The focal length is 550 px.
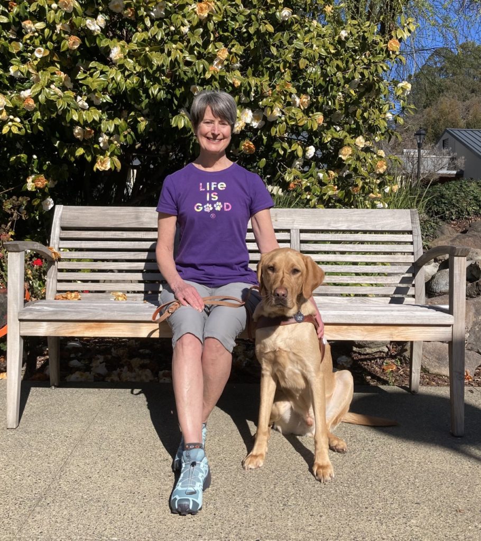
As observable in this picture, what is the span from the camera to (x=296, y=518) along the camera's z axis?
2322 millimetres

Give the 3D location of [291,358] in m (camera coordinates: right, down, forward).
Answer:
(0.26, 0.46, 2.82)

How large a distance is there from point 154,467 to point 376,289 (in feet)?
6.91

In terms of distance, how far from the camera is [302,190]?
4.80 m

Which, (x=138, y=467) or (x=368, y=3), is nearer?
(x=138, y=467)

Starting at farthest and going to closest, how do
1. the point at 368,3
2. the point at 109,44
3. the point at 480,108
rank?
1. the point at 480,108
2. the point at 368,3
3. the point at 109,44

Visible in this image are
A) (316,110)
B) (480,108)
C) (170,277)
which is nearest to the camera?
(170,277)

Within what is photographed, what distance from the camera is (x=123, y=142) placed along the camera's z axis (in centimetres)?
423

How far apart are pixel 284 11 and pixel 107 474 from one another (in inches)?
140

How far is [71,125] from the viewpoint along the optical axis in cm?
408

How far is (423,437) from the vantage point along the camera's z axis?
320cm

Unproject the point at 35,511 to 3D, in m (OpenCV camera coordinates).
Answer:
(-0.88, 1.04, 2.35)

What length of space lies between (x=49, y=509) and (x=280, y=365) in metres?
1.27

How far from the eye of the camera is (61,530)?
2.21m

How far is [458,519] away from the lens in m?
2.31

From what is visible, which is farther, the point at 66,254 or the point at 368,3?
the point at 368,3

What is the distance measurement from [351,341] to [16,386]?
2936mm

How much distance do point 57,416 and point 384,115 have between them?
373cm

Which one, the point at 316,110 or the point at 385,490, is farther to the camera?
the point at 316,110

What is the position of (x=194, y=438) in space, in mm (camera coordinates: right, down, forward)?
(-215, 791, 2572)

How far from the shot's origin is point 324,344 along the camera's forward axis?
297 centimetres

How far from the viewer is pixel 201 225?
3.23 meters

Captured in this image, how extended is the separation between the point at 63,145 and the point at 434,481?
337 cm
